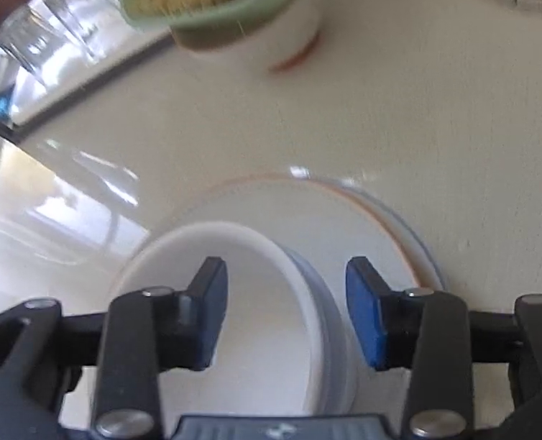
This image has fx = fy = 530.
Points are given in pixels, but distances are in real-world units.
The spot at pixel (447, 67) and the spot at pixel (190, 30) are seventeen centimetres apart.
The distance from the camera to the spot at pixel (120, 49) is forty-seven centimetres.
The depth offset of the spot at pixel (190, 30) relative to the spot at pixel (451, 390) is twenty-six centimetres.
The distance between the lens and the spot at pixel (429, 44) is thirty-one centimetres.
Depth comparison of the spot at pixel (447, 67) and the spot at pixel (69, 204): the farther is the spot at pixel (69, 204).
In camera coordinates, the spot at pixel (210, 168) has a depth of thirty-seven centimetres.
